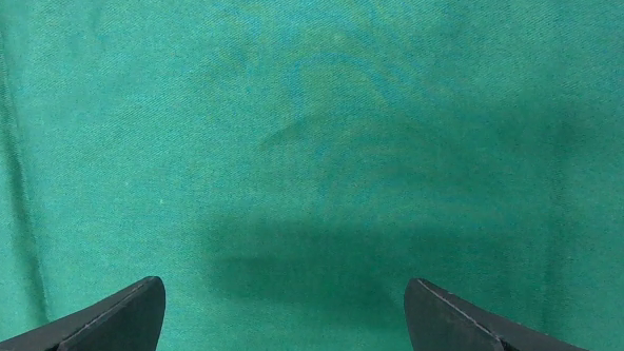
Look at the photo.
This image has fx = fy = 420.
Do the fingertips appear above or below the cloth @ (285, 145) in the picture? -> Below
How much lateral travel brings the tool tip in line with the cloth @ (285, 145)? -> Right 0.3 centimetres
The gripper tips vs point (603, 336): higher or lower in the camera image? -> Higher
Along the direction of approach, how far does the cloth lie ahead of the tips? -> 4.7 centimetres
